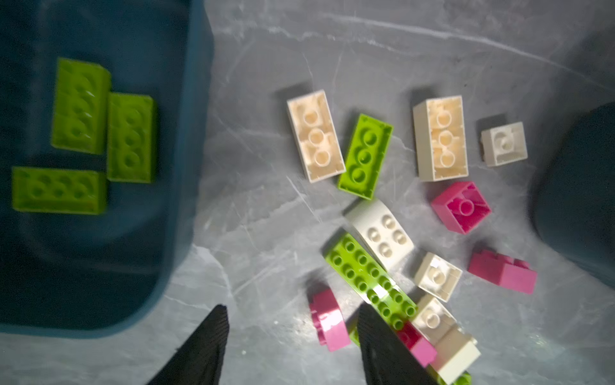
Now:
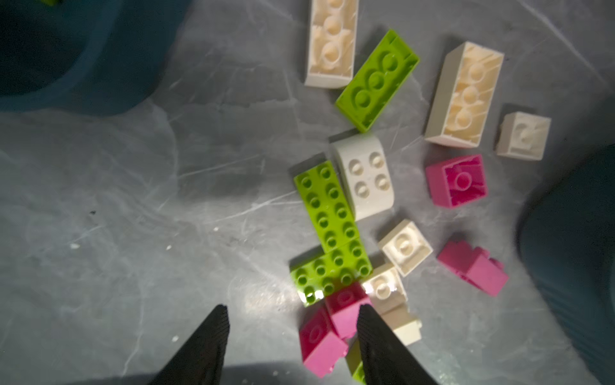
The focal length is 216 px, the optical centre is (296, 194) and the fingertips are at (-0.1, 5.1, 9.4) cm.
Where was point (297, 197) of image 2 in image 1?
[332, 271]
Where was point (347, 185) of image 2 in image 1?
[370, 248]
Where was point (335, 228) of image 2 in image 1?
[373, 285]
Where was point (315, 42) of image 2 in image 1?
[306, 154]
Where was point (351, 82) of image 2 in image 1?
[345, 167]
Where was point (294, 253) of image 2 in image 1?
[346, 316]
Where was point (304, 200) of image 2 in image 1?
[340, 273]
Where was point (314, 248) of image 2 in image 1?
[361, 305]
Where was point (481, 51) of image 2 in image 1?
[441, 101]
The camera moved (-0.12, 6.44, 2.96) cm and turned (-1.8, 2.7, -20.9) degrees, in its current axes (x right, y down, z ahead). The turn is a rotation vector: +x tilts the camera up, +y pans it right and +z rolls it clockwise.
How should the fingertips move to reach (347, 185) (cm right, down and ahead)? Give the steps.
Match in image 1: (370, 248)
Lens distortion: small
Corrected for the turn = (370, 248) rotated by (1.8, -2.7, 20.9) degrees = (336, 261)
Parallax in y = 261 - 185 = 76 px
Pixels from centre = 261 - 194 = 67 px
Depth = (focal length * move down - pixels from centre * move ahead) / parallax = (216 * 6.44 - 67 * 2.96) / 76 = (1391.04 - 198.32) / 76 = 1192.72 / 76 = 15.7 cm
Right of the camera = (x - centre x) * depth / focal length = (347 - 296) * 15.7 / 216 = 3.7 cm
Down from the camera = (y - centre y) * depth / focal length = (185 - 194) * 15.7 / 216 = -0.7 cm
Offset = (right, down, depth) - fingertips = (3.7, -0.7, 15.7) - (-0.1, 5.1, 9.4) = (3.8, -5.8, 6.3) cm
Is that point where the fingertips would close? no
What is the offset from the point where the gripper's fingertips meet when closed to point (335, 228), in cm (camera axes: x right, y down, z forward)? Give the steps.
Match in image 1: (373, 285)
Lens distortion: small
Corrected for the turn = (373, 285) rotated by (1.8, -2.7, 20.9) degrees = (326, 295)
Parallax in y = 295 - 228 = 67 px
Pixels from centre = 295 - 194 = 101 px
Depth = (focal length * move down - pixels from centre * move ahead) / parallax = (216 * 6.44 - 101 * 2.96) / 67 = (1391.04 - 298.96) / 67 = 1092.08 / 67 = 16.3 cm
Right of the camera ≈ 3.0 cm
Down from the camera ≈ 2.4 cm
Offset = (right, down, depth) - fingertips = (3.0, 2.4, 16.3) - (-0.1, 5.1, 9.4) = (3.1, -2.7, 6.9) cm
Is that point where the fingertips would close? no
